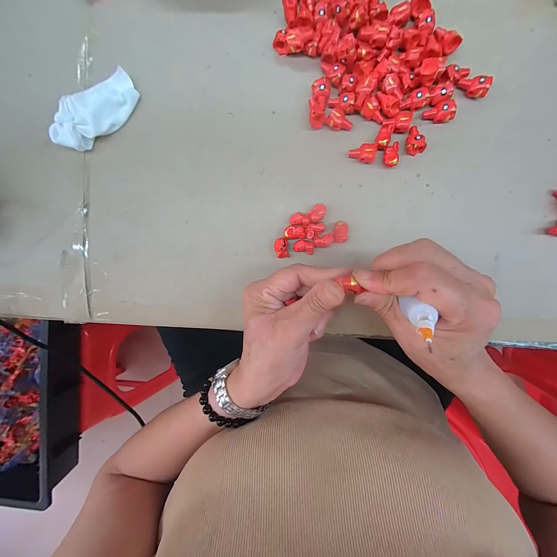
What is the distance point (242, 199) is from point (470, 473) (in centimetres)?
31.0

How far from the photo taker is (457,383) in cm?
18.3

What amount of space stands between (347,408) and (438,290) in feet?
0.47

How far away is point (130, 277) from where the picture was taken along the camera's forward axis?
26.1cm

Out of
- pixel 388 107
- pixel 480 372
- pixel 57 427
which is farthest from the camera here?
pixel 57 427

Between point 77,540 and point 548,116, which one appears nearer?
point 77,540

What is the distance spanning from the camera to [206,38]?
242 millimetres

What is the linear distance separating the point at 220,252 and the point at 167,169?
10.2cm

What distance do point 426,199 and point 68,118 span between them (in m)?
0.37

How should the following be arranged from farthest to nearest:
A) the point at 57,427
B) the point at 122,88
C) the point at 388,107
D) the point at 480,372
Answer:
the point at 57,427 > the point at 122,88 > the point at 388,107 > the point at 480,372

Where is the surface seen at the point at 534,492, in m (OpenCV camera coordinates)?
(0.244, 0.204, 0.226)

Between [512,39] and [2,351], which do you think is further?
[2,351]

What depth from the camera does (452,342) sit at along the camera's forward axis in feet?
0.51

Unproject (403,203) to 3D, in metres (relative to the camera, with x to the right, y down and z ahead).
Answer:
(0.124, -0.074, 0.235)

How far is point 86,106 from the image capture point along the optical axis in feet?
0.80

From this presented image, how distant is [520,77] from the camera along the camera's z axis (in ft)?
0.74

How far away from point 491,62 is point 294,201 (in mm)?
228

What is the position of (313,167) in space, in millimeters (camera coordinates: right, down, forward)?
(37, -114, 245)

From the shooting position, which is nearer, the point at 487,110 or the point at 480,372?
the point at 480,372

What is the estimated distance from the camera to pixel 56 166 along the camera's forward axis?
0.33 meters

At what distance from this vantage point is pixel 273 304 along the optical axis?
0.19 metres

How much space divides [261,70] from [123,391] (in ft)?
2.53

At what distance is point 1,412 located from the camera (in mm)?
485
